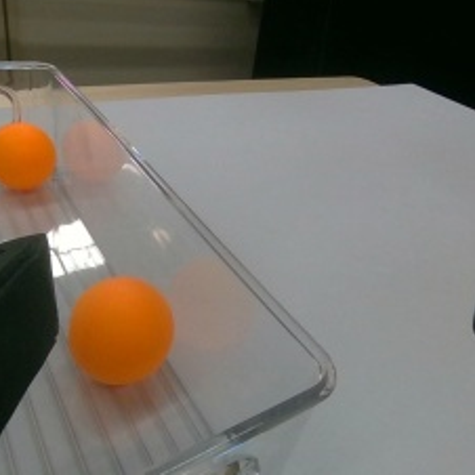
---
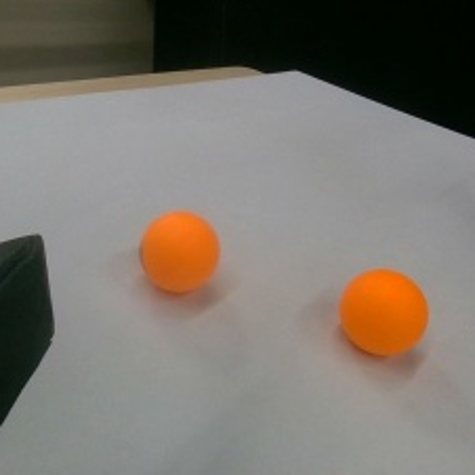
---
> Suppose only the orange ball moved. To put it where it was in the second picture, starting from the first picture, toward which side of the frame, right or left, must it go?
right
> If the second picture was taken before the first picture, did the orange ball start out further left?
no
